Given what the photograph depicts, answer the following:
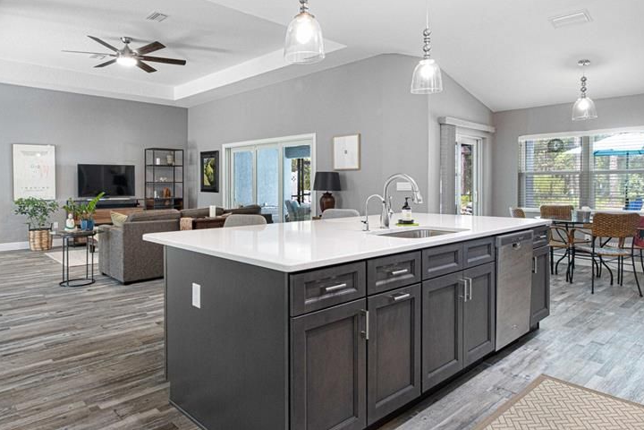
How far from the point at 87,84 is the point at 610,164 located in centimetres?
850

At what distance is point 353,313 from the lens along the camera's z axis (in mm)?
2049

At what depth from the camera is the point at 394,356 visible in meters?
2.32

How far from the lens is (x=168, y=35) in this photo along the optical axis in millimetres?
5643

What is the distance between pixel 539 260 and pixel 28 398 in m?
3.69

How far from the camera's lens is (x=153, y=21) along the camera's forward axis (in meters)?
5.14

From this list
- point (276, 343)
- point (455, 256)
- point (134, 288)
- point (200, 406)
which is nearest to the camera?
point (276, 343)

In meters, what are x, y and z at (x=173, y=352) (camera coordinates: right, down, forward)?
(-0.83, 0.76, 2.46)

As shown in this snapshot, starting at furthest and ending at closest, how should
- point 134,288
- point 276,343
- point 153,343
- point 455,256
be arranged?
point 134,288 > point 153,343 > point 455,256 > point 276,343

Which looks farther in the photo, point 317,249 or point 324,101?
point 324,101

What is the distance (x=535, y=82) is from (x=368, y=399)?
17.8 ft

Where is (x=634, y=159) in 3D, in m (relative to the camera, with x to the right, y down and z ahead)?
(4.18, -0.77, 6.41)

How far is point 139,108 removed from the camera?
9.03 m

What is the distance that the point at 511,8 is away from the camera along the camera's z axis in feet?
13.8

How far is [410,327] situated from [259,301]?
90cm

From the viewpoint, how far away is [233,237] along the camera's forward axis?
246 centimetres

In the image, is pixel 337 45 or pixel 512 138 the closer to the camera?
pixel 337 45

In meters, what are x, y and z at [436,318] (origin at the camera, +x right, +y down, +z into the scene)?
(0.62, 0.57, 2.60)

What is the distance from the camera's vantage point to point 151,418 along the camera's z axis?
236 centimetres

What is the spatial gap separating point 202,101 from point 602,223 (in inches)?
282

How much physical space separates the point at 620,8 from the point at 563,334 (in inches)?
119

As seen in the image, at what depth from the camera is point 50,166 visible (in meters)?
7.89

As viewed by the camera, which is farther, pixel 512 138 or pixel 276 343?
pixel 512 138
